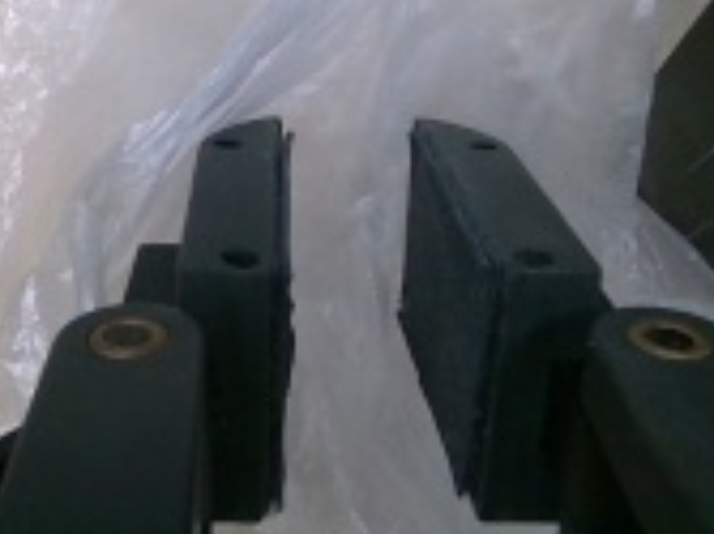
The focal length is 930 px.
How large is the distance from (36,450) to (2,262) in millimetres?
71

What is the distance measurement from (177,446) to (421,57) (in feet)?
0.234

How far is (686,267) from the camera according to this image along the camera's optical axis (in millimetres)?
109

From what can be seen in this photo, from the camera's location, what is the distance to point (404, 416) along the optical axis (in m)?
0.112

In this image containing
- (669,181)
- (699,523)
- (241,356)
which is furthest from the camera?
(669,181)

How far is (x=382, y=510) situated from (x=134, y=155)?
57 mm

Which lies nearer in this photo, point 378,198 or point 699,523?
point 699,523

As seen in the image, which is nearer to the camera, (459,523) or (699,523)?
(699,523)

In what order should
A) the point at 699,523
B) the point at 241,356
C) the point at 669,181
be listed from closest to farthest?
the point at 699,523 → the point at 241,356 → the point at 669,181

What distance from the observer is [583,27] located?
0.117 metres

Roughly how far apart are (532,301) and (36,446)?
4.1cm

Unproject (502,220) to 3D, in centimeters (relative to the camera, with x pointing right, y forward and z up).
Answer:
(1.3, 8.6, 0.4)

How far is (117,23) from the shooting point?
12.4 centimetres

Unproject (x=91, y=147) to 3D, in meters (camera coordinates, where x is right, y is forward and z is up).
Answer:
(-0.036, 0.121, 0.016)

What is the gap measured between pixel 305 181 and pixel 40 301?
0.125ft

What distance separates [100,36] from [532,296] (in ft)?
0.248

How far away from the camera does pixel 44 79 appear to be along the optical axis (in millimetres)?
124

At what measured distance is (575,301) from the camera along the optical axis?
0.080m

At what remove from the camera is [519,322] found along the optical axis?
0.080 metres

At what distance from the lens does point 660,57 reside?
0.119 metres

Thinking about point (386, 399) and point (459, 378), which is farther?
point (386, 399)

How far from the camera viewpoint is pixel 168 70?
4.82 inches

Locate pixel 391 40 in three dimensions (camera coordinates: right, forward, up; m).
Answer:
(0.004, 0.120, 0.029)
